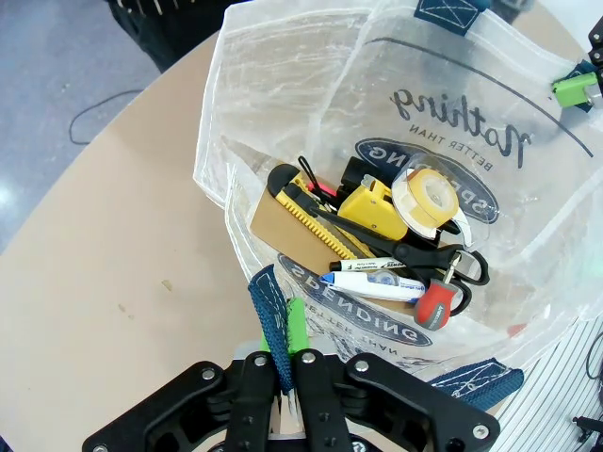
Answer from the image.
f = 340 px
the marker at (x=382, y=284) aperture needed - 16 millimetres
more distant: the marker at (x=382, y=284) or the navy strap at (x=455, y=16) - The marker
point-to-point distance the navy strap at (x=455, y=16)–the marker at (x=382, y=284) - 166 millimetres
